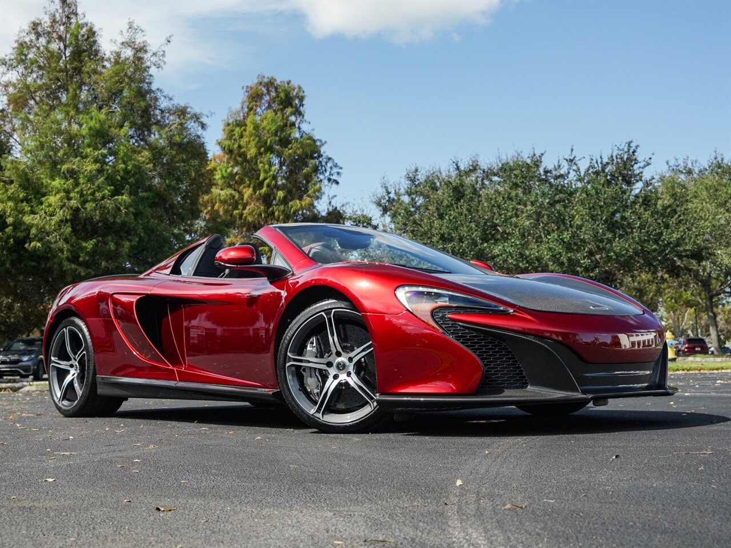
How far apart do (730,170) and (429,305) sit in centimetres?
4401

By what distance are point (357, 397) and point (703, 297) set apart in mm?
54145

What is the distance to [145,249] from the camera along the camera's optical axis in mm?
28484

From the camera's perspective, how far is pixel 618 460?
13.0 ft

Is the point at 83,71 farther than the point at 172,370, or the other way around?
the point at 83,71

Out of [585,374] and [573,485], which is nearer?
[573,485]

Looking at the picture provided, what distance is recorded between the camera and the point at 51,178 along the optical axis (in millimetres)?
27203

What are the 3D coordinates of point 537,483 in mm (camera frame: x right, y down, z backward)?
(661, 803, -3498)

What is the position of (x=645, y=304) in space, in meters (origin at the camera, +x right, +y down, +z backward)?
(17.88, 1.95, -58.19)

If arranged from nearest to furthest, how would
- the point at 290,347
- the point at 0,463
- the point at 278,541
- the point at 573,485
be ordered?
the point at 278,541 < the point at 573,485 < the point at 0,463 < the point at 290,347

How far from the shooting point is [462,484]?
3.50 m

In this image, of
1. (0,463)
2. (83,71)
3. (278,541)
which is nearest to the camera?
(278,541)

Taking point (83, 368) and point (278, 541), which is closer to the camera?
point (278, 541)

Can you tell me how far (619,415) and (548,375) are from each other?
1680 mm

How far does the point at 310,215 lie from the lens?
4228 cm

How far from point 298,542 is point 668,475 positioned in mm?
1671

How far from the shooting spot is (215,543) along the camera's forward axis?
2680mm

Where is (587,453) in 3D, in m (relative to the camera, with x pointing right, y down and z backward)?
(1.03, 0.83, -4.23)

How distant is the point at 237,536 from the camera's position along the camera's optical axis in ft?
9.05

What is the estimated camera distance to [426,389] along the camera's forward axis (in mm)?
4797

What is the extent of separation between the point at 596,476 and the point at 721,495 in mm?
526

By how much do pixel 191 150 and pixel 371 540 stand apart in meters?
31.9

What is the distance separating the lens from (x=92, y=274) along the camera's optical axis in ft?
88.2
